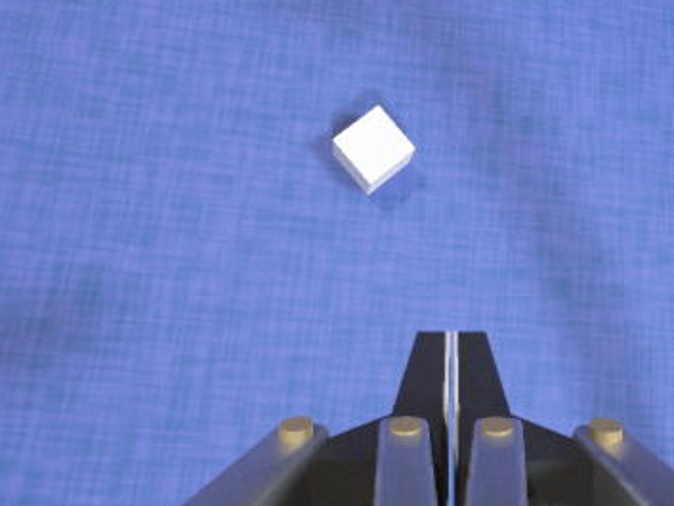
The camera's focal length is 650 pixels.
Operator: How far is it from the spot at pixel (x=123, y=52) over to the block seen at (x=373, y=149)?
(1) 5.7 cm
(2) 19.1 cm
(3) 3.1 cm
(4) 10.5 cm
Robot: (2)
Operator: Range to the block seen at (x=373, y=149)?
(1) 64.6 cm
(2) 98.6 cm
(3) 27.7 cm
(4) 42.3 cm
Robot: (4)
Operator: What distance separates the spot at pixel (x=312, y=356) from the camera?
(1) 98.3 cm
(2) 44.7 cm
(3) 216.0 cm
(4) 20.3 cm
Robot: (2)
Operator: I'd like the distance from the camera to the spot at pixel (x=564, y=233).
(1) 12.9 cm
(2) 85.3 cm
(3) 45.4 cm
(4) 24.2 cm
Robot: (3)
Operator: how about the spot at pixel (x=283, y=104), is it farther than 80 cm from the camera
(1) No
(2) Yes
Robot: (1)
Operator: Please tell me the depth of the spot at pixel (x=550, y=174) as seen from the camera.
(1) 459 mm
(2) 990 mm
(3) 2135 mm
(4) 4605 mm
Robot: (1)
